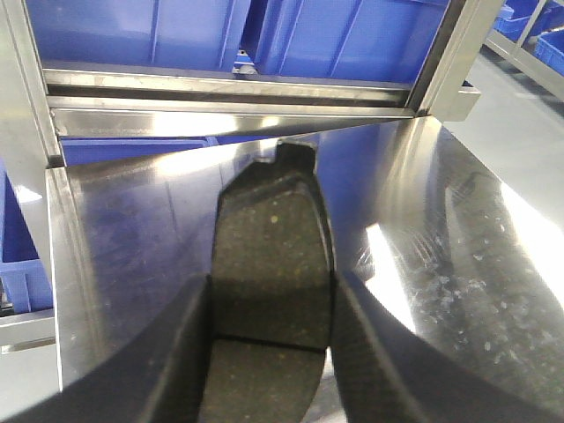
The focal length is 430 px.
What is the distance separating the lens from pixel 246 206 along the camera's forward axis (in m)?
0.110

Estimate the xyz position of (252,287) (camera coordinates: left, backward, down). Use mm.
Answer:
(5, -111, 25)

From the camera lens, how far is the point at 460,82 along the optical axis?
0.733 m

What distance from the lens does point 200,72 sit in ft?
2.032

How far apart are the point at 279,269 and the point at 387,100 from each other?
0.719 metres

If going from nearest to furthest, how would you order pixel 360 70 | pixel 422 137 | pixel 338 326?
pixel 338 326, pixel 422 137, pixel 360 70

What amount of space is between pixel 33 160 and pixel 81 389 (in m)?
0.539

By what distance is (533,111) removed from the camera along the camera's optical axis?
264.5 cm

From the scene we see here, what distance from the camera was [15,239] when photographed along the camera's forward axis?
0.894 metres

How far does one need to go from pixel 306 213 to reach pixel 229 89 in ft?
1.825

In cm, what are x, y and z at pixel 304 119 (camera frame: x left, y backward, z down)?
(-5.3, -69.1, -11.6)

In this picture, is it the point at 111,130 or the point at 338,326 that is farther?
the point at 111,130

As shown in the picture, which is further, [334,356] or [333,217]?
[333,217]

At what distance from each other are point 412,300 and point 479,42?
450 millimetres

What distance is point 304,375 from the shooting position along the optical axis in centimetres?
11.6

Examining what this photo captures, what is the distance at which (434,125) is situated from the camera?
0.741m

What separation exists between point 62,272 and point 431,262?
0.404 m

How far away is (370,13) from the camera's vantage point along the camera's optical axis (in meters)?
0.690

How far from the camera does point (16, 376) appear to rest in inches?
45.24

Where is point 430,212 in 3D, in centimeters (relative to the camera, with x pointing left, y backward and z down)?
(-21.1, -57.5, 2.7)

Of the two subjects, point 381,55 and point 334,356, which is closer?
point 334,356

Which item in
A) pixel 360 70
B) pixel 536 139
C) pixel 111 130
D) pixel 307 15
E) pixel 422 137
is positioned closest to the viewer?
pixel 111 130

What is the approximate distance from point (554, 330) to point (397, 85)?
468 millimetres
